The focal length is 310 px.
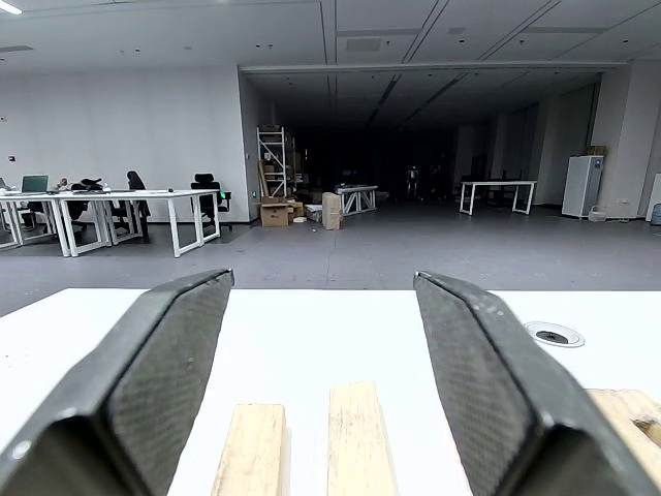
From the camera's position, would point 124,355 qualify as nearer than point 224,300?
Yes

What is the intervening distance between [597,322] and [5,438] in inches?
22.54

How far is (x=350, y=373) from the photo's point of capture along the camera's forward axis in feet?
0.94

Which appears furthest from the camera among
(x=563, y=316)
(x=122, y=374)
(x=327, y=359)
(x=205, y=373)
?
(x=563, y=316)

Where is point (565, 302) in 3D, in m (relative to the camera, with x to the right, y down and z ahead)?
(0.324, 0.053, 0.432)

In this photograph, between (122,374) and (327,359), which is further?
(327,359)

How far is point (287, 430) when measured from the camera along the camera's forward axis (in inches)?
8.83

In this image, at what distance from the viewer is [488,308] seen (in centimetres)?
6.7

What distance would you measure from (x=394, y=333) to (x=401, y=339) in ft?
0.05

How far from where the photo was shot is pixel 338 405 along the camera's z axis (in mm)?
221

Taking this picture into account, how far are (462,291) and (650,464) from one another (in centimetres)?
19.5

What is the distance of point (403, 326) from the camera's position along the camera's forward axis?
1.220ft

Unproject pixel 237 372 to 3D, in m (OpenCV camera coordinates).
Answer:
(-0.086, 0.100, 0.289)

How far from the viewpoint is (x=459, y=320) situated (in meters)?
0.07

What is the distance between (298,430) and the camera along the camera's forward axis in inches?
8.86

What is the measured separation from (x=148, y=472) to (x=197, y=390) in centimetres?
2.1

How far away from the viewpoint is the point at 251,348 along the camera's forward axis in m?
0.33

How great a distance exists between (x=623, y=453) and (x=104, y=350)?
3.23 inches

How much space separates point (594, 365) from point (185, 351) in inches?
14.48

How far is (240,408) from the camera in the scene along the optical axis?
0.23 meters

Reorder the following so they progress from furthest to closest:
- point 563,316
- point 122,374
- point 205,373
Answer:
point 563,316
point 205,373
point 122,374

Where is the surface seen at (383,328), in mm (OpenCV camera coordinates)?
(63, 76, 370)

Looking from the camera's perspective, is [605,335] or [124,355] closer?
[124,355]
